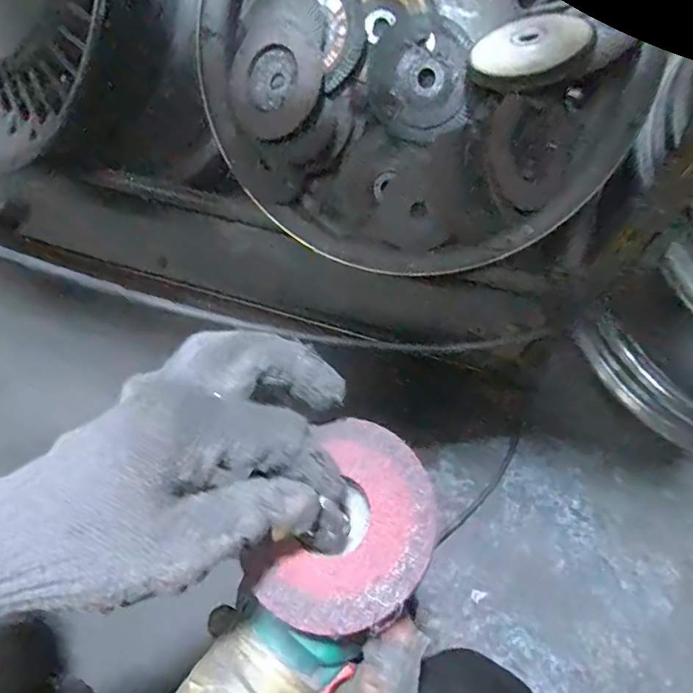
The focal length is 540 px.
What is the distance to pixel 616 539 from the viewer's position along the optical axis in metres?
0.600

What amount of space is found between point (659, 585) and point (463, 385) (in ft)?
0.990

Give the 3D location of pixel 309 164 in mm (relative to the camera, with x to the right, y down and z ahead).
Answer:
(-32, -158, 466)

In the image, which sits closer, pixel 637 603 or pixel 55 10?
pixel 55 10

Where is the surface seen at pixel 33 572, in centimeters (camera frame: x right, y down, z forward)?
(-10.3, 7.5, 17.8)

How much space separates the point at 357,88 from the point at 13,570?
16.32 inches

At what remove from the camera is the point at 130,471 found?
18.8cm

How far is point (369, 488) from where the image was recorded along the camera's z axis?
25.2cm

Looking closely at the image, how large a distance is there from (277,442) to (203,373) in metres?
0.047

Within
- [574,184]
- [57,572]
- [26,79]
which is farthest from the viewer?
[26,79]

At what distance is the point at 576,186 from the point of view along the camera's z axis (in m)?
0.432

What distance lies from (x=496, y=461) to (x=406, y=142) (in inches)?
15.05

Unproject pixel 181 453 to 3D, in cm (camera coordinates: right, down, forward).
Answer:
(-6.0, 3.9, 19.7)

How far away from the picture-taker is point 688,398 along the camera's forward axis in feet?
1.990

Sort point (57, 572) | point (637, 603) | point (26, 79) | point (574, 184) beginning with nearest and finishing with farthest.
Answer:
point (57, 572) < point (574, 184) < point (26, 79) < point (637, 603)

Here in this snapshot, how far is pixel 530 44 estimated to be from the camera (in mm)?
395

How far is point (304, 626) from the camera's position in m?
0.234

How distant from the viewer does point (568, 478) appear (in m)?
0.626

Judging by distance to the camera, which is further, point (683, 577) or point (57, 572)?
point (683, 577)

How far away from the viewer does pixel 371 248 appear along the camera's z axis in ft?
1.568

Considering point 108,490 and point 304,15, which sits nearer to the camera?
point 108,490

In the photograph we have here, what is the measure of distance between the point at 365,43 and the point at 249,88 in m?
0.104

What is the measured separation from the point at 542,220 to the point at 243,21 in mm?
311
